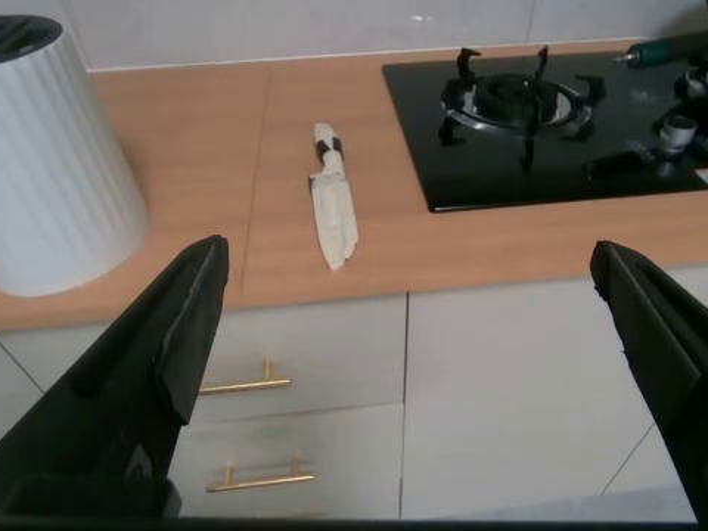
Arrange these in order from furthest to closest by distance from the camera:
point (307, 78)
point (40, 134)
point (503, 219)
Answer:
point (307, 78), point (503, 219), point (40, 134)

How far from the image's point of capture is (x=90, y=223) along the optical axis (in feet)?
1.40

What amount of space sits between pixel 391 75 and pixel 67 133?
1.782ft

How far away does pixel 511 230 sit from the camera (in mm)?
496

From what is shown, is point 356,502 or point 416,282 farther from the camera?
point 356,502

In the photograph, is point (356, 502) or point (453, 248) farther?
point (356, 502)

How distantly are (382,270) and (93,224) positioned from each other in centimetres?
25.8

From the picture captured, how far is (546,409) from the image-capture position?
697mm

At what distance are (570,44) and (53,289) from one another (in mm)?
931

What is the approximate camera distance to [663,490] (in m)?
1.01

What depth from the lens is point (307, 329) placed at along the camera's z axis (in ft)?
1.62

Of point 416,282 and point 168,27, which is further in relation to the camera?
point 168,27

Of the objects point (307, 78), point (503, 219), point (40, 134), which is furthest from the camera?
point (307, 78)

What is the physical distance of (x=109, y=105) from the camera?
747mm

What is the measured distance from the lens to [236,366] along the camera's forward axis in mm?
529

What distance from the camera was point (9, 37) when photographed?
1.246 feet

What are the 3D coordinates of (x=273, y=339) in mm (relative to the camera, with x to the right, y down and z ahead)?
(-82, 77, 501)

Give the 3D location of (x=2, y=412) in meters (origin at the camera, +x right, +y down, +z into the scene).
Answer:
(-0.382, 0.160, 0.541)

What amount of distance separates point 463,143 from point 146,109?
0.48m

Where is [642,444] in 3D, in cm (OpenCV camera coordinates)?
(53.2, 33.1, 86.0)

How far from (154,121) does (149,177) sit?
15.9 centimetres

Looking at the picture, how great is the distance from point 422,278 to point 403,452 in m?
0.39

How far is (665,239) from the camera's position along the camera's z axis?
1.586 ft
